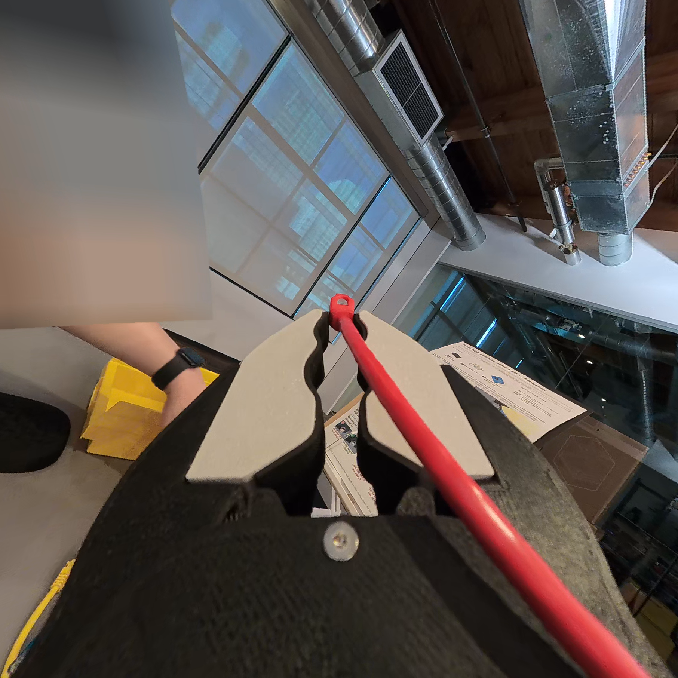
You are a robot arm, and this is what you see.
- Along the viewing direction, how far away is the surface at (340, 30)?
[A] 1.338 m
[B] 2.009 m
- B
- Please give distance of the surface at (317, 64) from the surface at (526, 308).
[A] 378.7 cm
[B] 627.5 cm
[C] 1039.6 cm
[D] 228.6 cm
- A
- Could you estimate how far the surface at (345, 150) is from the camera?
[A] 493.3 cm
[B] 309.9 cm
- B
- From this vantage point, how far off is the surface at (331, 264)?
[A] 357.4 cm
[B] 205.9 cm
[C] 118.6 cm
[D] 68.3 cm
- A
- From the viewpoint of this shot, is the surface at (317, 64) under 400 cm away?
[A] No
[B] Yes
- B
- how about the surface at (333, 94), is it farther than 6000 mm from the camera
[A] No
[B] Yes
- A
